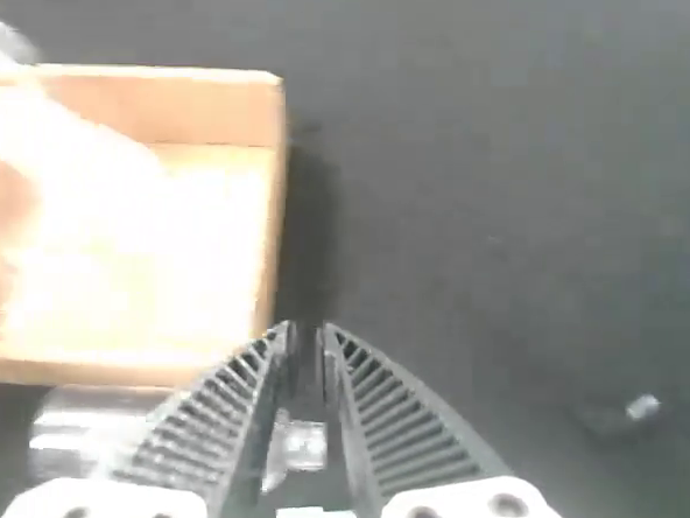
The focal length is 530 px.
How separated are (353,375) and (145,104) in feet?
0.70

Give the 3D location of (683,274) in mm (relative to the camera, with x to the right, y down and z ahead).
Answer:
(162, 7, 258)

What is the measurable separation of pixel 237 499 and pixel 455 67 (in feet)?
0.92

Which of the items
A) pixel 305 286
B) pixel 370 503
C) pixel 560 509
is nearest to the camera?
pixel 370 503

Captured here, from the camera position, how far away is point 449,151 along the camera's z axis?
28.7 cm

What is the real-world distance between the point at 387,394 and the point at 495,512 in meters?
0.04

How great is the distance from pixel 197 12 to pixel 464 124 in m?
0.18

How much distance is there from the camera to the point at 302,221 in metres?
0.27

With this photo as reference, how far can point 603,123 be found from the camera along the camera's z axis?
0.29 metres

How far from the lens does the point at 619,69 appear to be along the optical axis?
0.31 meters

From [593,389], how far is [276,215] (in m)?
0.16

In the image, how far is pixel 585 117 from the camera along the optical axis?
0.964ft

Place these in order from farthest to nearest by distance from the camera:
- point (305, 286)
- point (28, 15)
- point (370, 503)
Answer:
point (28, 15) > point (305, 286) > point (370, 503)

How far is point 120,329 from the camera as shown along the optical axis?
241 millimetres

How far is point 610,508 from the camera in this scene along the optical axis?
0.22 metres

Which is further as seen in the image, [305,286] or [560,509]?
[305,286]

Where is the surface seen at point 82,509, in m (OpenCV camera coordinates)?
(-0.037, 0.035, 0.074)

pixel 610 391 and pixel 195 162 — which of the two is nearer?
pixel 610 391

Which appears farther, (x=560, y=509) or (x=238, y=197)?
(x=238, y=197)

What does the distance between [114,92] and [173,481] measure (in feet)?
0.77

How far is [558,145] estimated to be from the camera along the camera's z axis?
28.7 centimetres

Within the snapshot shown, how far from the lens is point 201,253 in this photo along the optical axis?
260 millimetres

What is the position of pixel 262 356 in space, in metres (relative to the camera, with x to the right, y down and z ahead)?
(-0.019, 0.022, 0.121)
